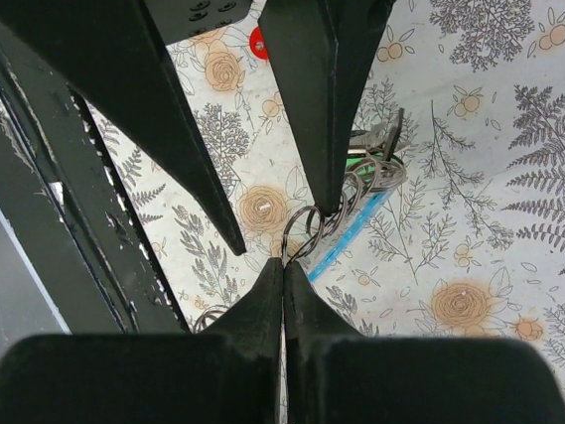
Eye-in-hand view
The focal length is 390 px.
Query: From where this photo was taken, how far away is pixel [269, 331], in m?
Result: roughly 0.080 metres
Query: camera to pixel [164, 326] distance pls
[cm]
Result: roughly 36.1 centimetres
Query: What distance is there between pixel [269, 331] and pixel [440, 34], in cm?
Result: roughly 23.6 centimetres
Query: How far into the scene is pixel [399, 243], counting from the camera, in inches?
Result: roughly 11.6 inches
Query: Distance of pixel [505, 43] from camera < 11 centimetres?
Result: no
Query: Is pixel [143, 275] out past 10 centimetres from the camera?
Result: yes
